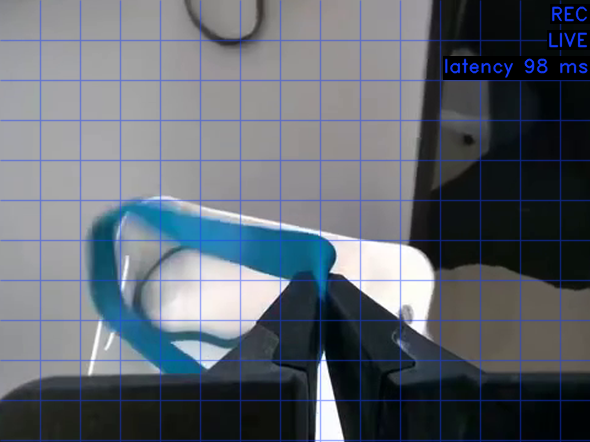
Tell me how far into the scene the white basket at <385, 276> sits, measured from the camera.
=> 29.6 cm.
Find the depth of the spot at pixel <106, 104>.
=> 28.4 cm.
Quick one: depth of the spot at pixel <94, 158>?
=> 28.4 cm.
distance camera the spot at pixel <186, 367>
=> 27.6 cm.
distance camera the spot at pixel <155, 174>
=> 29.4 cm.
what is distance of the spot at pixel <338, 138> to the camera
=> 32.4 cm.
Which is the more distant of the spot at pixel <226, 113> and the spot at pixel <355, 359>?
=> The spot at pixel <226, 113>.
